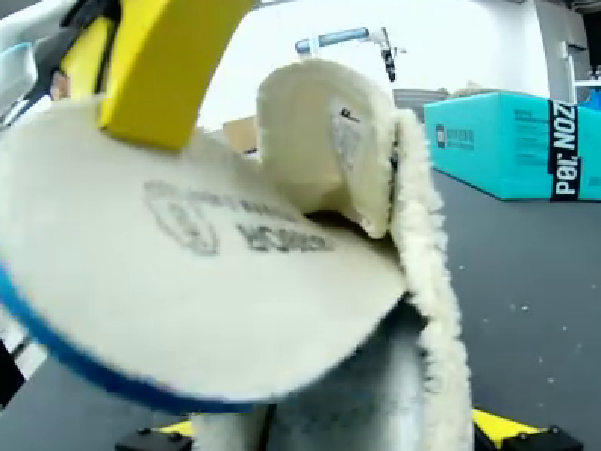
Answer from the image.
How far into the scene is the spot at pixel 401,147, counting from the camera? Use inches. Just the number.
4.1
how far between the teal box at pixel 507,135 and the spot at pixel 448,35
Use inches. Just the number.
146.6
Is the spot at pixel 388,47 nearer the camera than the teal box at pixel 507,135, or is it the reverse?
teal box at pixel 507,135
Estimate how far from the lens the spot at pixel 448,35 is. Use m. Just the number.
2.988
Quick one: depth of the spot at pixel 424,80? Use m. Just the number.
3.146
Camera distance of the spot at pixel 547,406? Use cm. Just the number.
8.0
